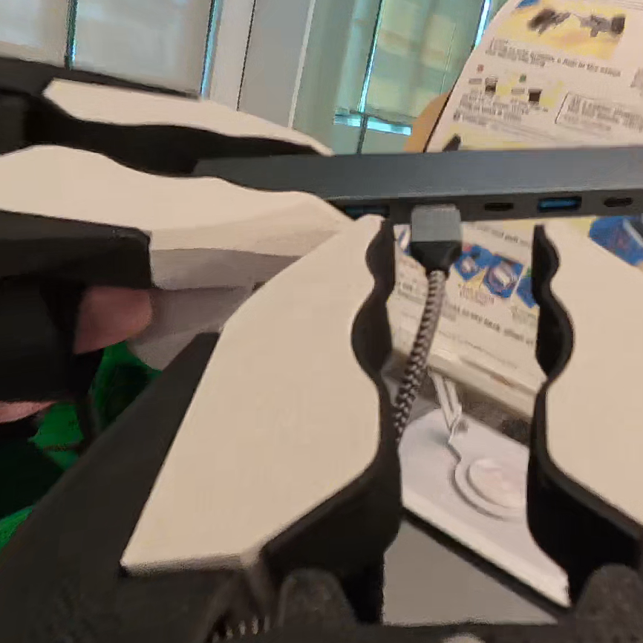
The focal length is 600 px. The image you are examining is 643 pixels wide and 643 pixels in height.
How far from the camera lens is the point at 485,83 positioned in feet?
1.537

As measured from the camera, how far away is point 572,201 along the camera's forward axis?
0.505 feet

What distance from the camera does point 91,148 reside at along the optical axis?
182 millimetres

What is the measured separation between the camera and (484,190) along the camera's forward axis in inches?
6.07

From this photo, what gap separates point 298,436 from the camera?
0.267 feet

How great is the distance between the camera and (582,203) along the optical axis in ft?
0.503

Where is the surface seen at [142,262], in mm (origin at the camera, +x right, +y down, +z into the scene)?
(-36, -14, 144)

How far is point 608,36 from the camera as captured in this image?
1.394 feet

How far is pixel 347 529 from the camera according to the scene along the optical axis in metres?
0.075

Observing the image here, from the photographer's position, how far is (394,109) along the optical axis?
15.679 feet
